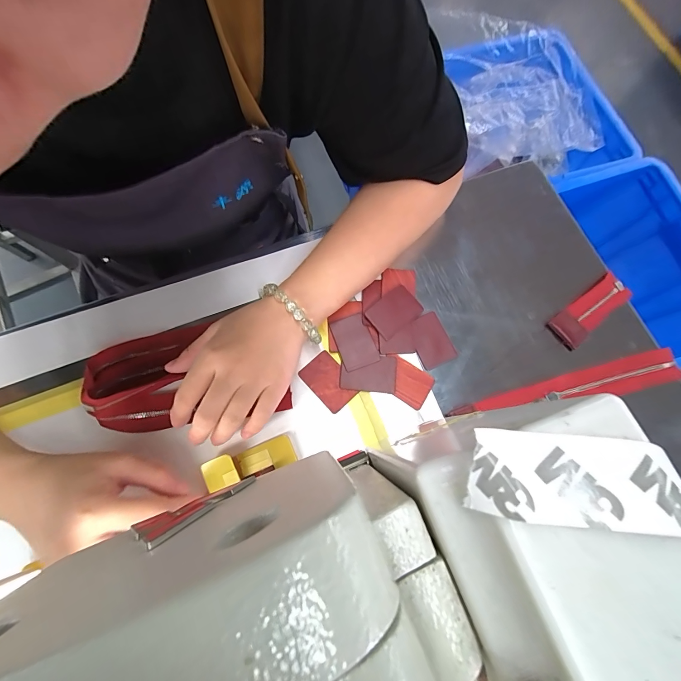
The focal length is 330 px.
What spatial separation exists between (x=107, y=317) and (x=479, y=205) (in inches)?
16.06

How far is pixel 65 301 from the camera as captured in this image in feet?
3.095

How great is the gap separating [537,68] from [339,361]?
656 millimetres

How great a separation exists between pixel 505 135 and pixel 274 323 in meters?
0.553

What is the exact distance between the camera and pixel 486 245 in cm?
36.4

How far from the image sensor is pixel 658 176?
61.6cm

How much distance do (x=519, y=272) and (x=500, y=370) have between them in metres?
0.115

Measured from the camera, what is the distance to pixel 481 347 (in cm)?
33.1

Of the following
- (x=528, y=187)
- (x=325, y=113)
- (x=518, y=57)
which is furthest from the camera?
(x=518, y=57)

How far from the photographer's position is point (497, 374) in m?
0.323

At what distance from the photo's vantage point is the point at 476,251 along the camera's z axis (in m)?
0.359

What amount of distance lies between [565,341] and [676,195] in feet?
1.753

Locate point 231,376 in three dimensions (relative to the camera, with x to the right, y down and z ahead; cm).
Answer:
(-8.3, 2.7, 25.3)

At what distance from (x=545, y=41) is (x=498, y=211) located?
0.415 m

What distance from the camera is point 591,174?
689 millimetres

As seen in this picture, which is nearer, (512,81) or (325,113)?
(325,113)

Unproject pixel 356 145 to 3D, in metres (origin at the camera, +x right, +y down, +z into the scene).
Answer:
(0.013, -0.159, 0.272)

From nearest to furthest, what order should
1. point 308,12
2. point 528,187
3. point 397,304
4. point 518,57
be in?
point 308,12, point 397,304, point 528,187, point 518,57

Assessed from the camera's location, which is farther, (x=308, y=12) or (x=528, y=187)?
(x=528, y=187)

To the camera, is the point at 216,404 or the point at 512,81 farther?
the point at 512,81

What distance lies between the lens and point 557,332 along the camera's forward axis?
0.334 m

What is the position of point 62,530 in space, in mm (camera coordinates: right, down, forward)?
(-169, 116, 203)

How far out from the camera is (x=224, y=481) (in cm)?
27.0
